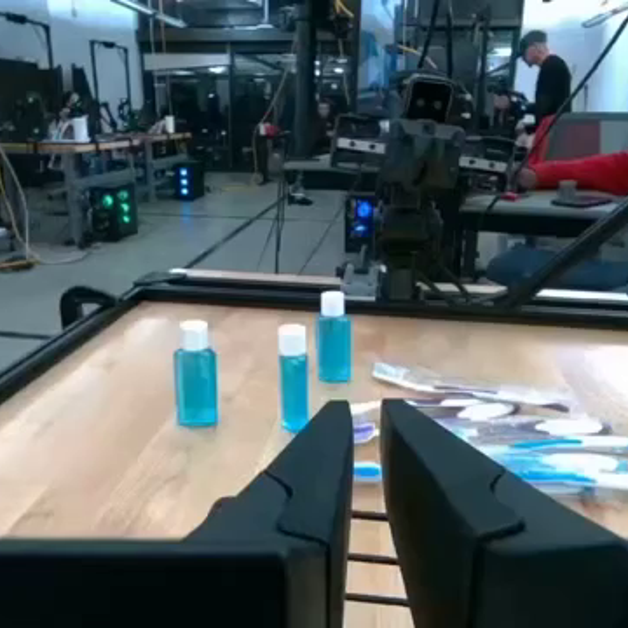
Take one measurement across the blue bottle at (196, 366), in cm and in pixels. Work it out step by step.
Actual size ≈ 9.2 cm
Edges: (196, 321), (196, 426)
Size in pixels = 426 - 321 = 105 px
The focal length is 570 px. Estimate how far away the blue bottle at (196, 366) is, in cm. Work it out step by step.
Depth = focal length · actual size / size in pixels = 570 · 9.2 / 105 = 49.9 cm
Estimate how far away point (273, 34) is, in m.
5.393
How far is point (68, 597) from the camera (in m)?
0.036
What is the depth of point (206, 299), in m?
0.793
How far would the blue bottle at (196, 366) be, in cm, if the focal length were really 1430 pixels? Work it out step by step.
Depth = focal length · actual size / size in pixels = 1430 · 9.2 / 105 = 125.3 cm
